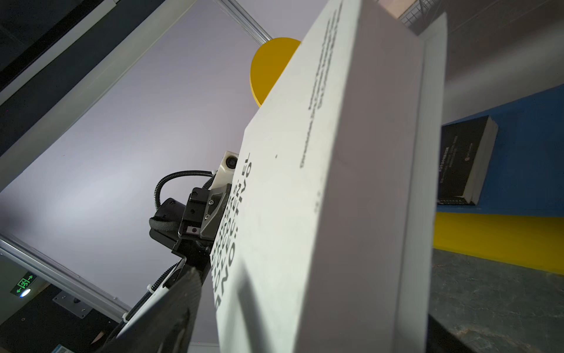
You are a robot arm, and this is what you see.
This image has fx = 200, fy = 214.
**Depth-wise, which is further back, the point at (x=254, y=14) or the point at (x=502, y=244)?**
point at (x=254, y=14)

**From the viewpoint of this shot, is the point at (x=519, y=66) under 8.5 inches away? Answer yes or no.**
No

**i need the depth for the point at (x=507, y=282)
Use inches. Number only.**
12.0

**Is the point at (x=215, y=46) nearer the camera than the point at (x=228, y=245), or is it the reverse?**
point at (x=228, y=245)

**Estimate the camera's range to the point at (x=132, y=266). Use inches. Number only.**
26.0

